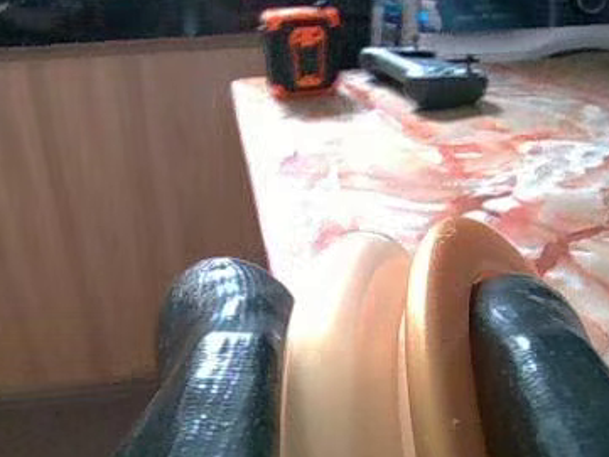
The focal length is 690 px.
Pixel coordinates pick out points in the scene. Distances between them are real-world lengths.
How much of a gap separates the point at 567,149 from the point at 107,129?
0.810m

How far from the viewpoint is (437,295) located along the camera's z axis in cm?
8.7

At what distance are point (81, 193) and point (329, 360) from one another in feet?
3.873

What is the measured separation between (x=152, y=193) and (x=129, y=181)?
0.146 ft

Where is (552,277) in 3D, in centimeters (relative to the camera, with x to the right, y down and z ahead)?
(14.1, 2.8, 38.0)

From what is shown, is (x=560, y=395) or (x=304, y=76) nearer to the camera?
(x=560, y=395)

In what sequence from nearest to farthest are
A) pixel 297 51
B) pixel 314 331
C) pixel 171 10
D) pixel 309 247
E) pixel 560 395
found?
pixel 560 395, pixel 314 331, pixel 309 247, pixel 297 51, pixel 171 10

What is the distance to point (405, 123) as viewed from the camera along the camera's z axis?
671 mm

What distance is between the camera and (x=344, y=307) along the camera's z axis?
9.0 centimetres

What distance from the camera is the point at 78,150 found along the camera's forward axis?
1167 millimetres

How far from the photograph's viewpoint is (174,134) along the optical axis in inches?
46.42

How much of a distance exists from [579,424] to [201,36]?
113.1 centimetres

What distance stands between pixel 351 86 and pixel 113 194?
549 millimetres

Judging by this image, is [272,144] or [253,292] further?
[272,144]

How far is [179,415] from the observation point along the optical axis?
0.221 feet

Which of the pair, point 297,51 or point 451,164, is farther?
point 297,51

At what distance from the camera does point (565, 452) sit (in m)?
0.061

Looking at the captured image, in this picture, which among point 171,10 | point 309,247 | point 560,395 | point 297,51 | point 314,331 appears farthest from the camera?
point 171,10

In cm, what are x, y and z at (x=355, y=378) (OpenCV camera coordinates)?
(0.6, 1.8, 8.0)

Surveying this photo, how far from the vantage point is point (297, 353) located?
0.085 metres

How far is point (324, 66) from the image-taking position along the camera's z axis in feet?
2.550

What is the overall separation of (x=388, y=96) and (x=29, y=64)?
24.94 inches

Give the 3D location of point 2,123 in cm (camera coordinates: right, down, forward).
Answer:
(-49.0, -17.0, 113.3)
